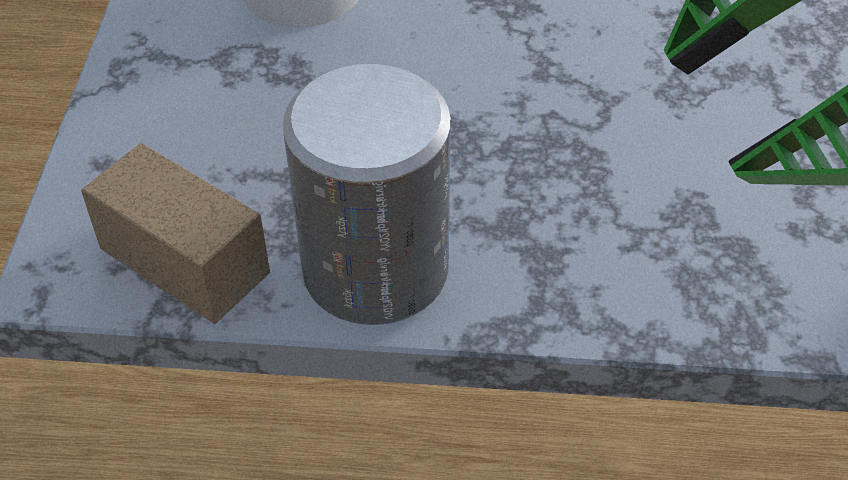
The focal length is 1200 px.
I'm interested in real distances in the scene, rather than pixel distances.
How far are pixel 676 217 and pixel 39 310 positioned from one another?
0.330 m

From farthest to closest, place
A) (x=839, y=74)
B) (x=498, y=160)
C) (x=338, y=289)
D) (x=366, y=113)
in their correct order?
(x=839, y=74), (x=498, y=160), (x=338, y=289), (x=366, y=113)

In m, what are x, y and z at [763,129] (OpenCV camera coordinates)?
(0.191, -0.062, 0.677)

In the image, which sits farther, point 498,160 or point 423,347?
point 498,160

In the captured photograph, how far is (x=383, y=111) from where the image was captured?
0.530 metres

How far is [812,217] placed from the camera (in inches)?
24.98

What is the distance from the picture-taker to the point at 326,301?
584mm

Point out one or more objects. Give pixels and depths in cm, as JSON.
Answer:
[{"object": "box", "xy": [178, 231], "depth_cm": 57.0}]

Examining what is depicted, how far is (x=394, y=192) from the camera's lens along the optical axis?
0.517 m

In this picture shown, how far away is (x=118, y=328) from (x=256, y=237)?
82 mm

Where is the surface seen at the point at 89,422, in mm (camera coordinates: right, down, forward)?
(-449, 245, 1618)

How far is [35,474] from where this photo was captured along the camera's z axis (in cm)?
156.7

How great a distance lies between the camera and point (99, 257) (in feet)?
2.035

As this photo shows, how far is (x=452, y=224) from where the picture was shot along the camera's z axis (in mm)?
633

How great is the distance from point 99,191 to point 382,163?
161 millimetres

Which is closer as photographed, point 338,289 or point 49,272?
point 338,289

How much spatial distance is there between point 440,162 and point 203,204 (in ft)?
0.416

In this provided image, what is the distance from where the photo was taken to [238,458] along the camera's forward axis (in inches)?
62.21
